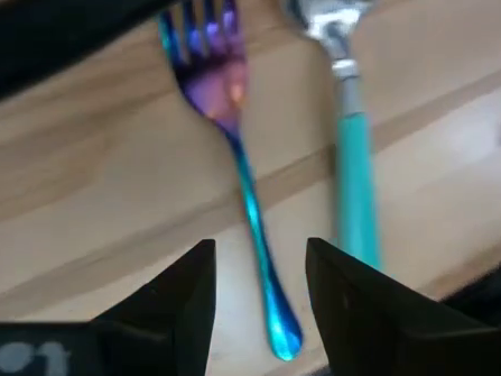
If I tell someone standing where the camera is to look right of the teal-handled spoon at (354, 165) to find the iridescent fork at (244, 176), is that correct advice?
no
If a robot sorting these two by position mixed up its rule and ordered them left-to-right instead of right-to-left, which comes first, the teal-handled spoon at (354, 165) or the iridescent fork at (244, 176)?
the iridescent fork
